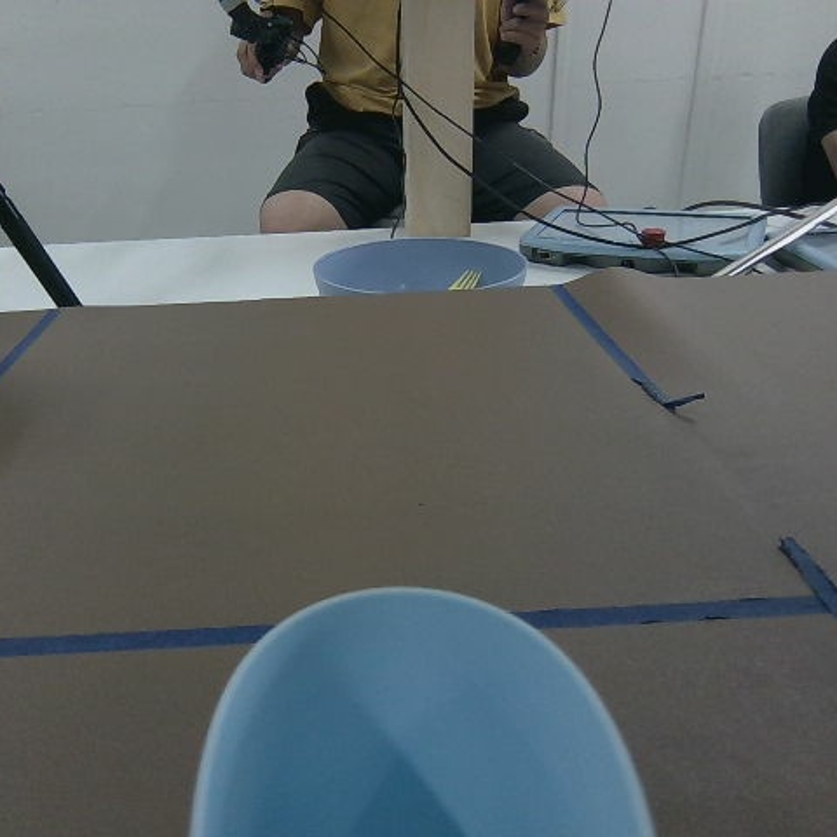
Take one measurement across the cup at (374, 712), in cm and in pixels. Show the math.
Physical size: about 8.0 cm
Endpoints: (217, 712), (607, 712)
Size in pixels = 607 - 217 = 390 px
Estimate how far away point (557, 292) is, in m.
0.633
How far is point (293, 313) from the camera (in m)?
0.618
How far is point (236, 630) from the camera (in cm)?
29.7
